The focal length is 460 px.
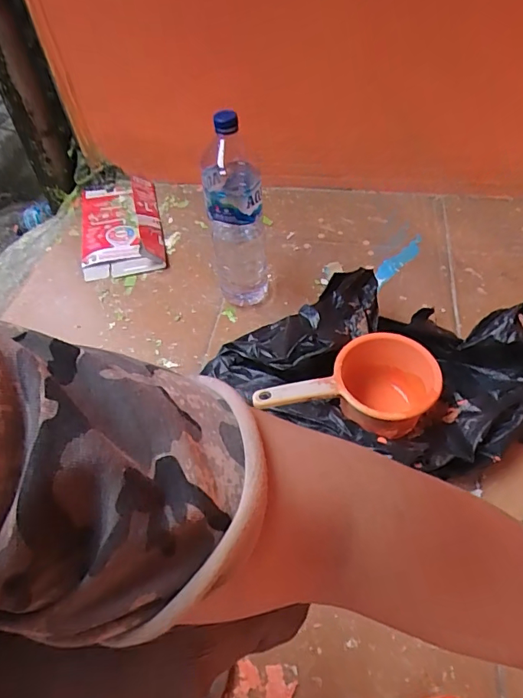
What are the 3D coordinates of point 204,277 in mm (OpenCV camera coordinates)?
(-108, -136, 884)

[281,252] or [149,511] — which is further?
[281,252]

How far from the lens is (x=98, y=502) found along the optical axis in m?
0.13

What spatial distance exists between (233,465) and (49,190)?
4.023 feet

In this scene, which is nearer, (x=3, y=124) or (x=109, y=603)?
(x=109, y=603)

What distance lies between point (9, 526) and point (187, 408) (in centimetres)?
6.7

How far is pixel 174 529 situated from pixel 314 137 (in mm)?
1048

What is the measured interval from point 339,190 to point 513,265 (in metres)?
0.40

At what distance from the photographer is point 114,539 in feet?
0.43

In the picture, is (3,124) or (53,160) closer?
(53,160)

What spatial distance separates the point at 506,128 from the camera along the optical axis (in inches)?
38.16

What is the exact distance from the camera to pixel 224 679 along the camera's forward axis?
0.45 meters

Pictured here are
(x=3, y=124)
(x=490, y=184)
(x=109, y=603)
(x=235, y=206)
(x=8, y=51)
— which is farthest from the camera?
(x=3, y=124)

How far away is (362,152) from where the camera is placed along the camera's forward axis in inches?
42.41

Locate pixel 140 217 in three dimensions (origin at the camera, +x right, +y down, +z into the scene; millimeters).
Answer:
(-257, -280, 985)

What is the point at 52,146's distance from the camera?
1.11 metres

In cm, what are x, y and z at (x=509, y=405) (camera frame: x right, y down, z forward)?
(31.2, 7.1, 58.4)

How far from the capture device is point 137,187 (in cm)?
109.2

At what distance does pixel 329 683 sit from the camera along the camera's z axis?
0.47 metres

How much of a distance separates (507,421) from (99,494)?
57.7cm

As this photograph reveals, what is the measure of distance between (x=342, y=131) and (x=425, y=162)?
214 millimetres

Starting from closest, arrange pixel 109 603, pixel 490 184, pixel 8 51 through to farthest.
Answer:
pixel 109 603, pixel 8 51, pixel 490 184

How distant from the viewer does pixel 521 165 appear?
103.5 centimetres
